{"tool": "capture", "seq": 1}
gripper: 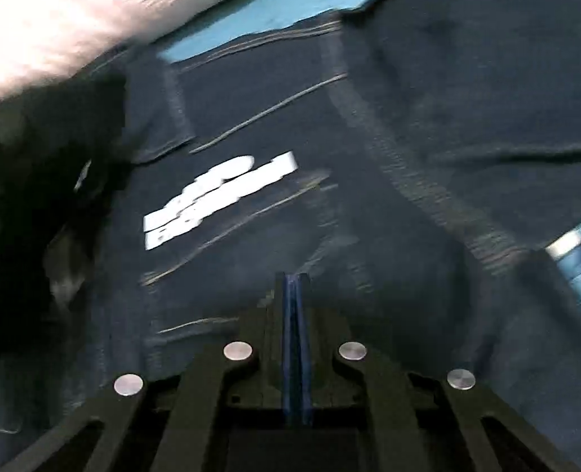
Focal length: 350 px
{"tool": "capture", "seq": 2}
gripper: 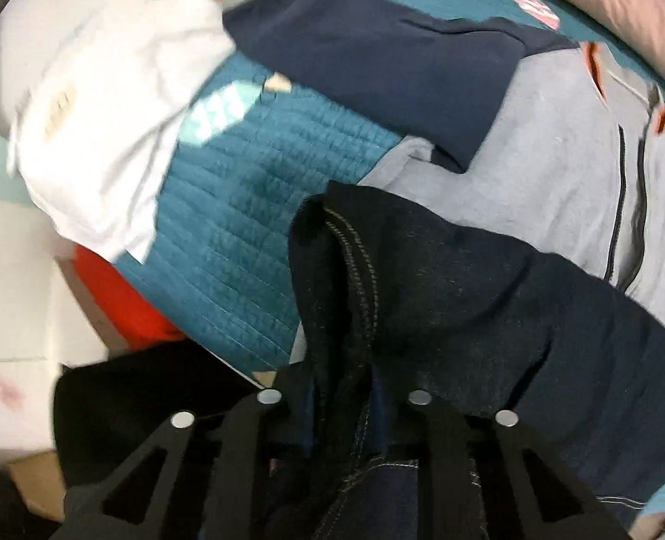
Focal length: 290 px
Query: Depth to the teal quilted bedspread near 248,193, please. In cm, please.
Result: 24.0 centimetres
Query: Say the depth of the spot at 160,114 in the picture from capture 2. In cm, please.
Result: 23.1 centimetres
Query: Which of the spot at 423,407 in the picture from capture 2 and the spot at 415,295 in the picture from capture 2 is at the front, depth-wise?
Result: the spot at 423,407 in the picture from capture 2
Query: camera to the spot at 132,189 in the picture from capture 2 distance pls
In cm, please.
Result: 24.9 centimetres
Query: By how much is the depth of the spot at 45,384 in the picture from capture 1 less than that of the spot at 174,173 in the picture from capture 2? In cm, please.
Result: 7.4 centimetres
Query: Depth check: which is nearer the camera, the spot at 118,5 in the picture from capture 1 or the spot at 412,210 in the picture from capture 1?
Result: the spot at 412,210 in the picture from capture 1
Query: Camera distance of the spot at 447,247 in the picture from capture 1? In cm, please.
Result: 12.0 centimetres
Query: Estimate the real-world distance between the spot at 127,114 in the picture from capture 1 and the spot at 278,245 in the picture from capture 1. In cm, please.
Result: 18.3 centimetres
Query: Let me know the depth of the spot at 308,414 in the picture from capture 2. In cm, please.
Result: 7.6 centimetres
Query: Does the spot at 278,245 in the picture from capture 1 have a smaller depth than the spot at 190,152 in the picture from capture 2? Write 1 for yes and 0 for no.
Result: 1
